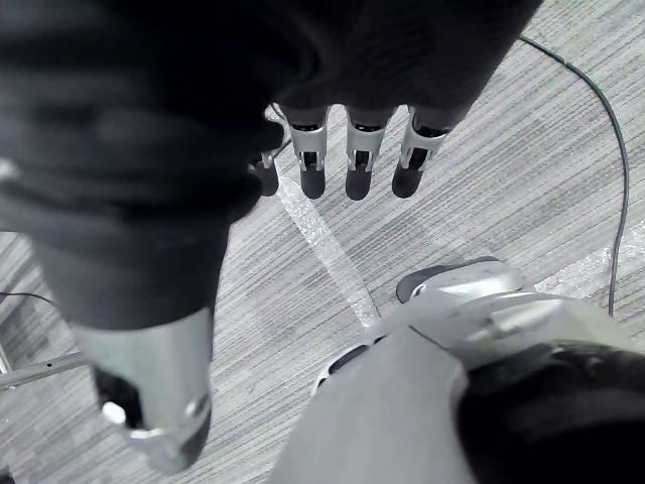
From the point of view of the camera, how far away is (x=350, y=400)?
116 mm

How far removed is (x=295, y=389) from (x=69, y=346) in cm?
70.7

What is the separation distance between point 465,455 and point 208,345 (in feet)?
0.242

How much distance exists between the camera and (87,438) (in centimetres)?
85.2

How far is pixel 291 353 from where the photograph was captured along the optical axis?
67.4 centimetres

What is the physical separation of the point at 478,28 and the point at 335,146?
57.2 cm

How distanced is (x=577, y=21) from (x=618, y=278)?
0.418 meters

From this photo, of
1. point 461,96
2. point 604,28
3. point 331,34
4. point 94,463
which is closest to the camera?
point 331,34

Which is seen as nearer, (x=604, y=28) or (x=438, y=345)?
(x=438, y=345)

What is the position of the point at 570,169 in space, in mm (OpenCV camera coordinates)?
(418, -138, 494)

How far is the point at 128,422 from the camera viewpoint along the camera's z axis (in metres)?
0.069

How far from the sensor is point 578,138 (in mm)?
487

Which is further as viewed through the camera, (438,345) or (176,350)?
(438,345)

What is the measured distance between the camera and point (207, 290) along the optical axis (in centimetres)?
6.8

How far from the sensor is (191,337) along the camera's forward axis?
0.069 meters

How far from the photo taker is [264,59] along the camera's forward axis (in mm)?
53

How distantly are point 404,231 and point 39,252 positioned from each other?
1.875 ft

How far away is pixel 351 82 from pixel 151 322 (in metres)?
0.074

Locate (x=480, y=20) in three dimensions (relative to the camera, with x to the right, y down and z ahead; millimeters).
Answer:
(34, -48, 62)

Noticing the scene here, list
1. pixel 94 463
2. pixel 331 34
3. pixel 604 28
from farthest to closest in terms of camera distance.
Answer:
1. pixel 94 463
2. pixel 604 28
3. pixel 331 34

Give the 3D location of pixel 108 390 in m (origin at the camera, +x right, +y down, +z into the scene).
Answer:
(-0.045, 0.030, 0.066)

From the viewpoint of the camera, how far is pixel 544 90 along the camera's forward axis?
0.498 meters

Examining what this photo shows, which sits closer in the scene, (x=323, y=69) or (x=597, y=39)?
(x=323, y=69)
